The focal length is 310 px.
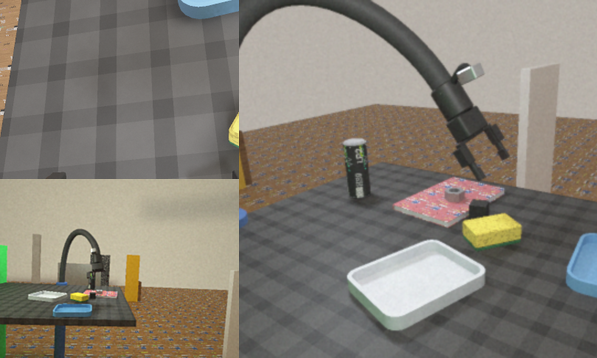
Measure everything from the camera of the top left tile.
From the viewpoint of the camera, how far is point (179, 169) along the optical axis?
26.2 centimetres

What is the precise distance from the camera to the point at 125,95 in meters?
0.309

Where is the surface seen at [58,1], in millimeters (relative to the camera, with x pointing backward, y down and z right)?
(-390, -103, -70)

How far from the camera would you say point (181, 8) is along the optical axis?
12.89 inches

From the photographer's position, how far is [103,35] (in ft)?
1.145

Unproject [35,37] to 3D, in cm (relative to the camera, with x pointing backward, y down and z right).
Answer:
(-37.6, -5.8, -9.4)

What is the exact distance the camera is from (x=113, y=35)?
13.59 inches

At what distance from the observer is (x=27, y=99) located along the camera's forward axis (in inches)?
13.45

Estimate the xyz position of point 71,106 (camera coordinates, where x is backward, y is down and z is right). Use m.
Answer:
(-0.322, 0.017, -0.047)

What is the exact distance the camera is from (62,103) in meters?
0.327

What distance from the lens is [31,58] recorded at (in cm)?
36.5

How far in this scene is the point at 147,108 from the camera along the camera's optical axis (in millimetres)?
296
